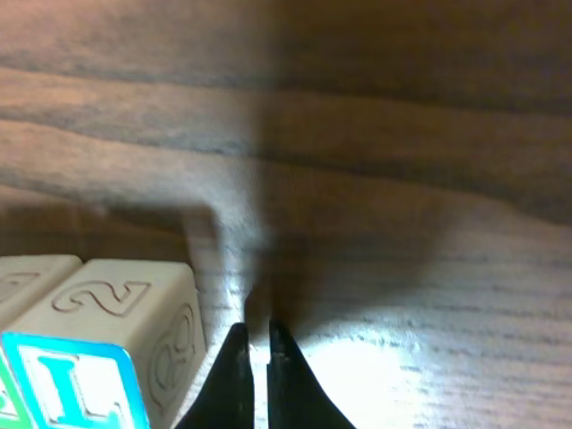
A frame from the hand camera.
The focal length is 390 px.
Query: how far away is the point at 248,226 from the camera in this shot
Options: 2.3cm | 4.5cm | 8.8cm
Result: 8.8cm
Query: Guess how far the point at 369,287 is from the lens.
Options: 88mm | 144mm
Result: 88mm
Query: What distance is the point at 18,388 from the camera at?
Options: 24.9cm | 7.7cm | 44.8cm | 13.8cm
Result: 7.7cm
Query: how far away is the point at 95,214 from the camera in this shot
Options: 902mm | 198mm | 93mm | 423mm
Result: 93mm
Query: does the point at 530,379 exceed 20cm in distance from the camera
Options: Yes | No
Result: No
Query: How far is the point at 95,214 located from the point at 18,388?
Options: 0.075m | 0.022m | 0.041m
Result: 0.041m
